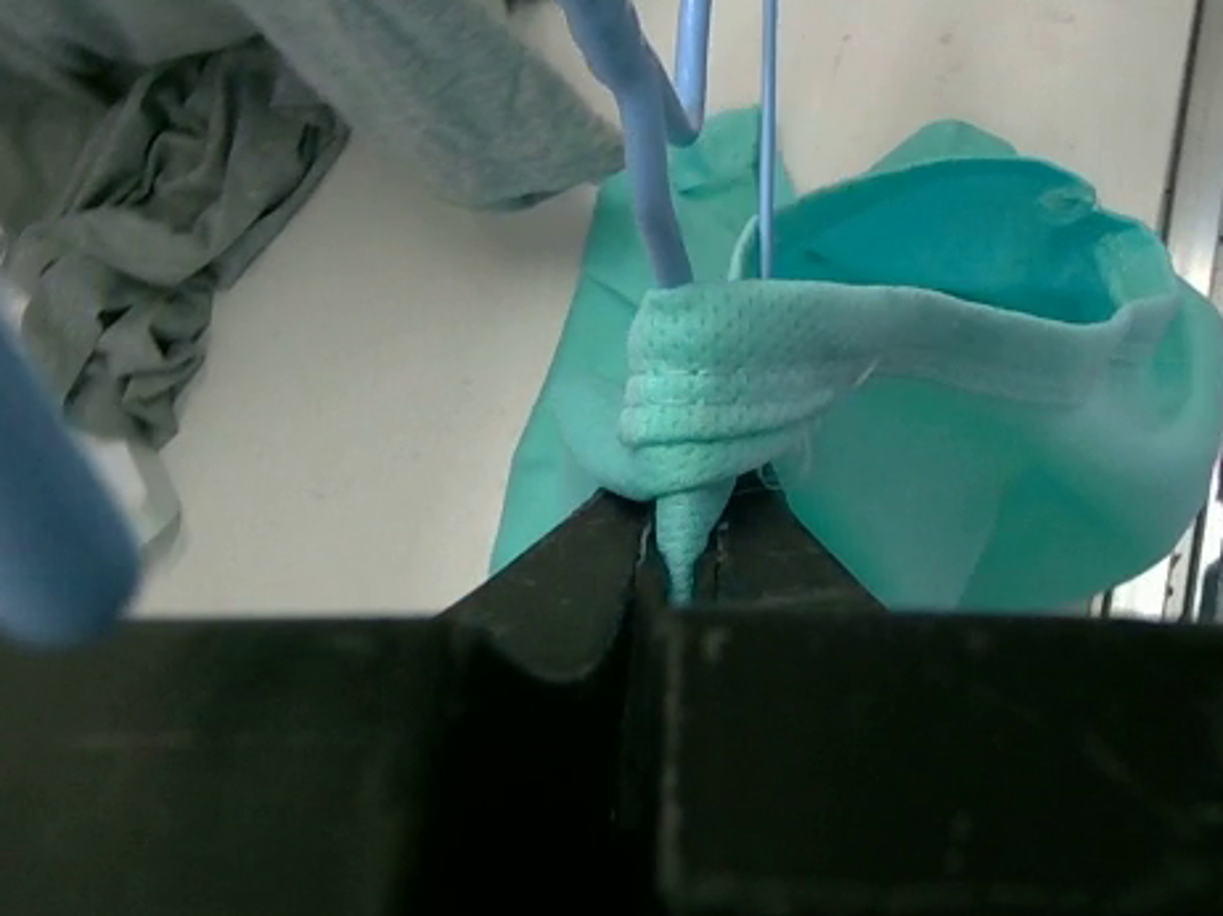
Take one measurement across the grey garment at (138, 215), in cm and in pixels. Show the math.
Real span ~ 10.1 cm
Edge pixels: (72, 176), (239, 275)
Apparent span = sqrt((239 - 72)**2 + (275 - 176)**2) = 194 px
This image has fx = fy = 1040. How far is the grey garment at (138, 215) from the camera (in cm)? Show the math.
Depth = focal length * real span / apparent span = 1040 * 10.1 / 194 = 54.1 cm
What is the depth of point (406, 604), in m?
0.466
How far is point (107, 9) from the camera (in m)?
0.481
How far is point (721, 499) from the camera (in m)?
0.109
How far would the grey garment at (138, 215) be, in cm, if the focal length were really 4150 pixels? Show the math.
Depth = focal length * real span / apparent span = 4150 * 10.1 / 194 = 216.1 cm
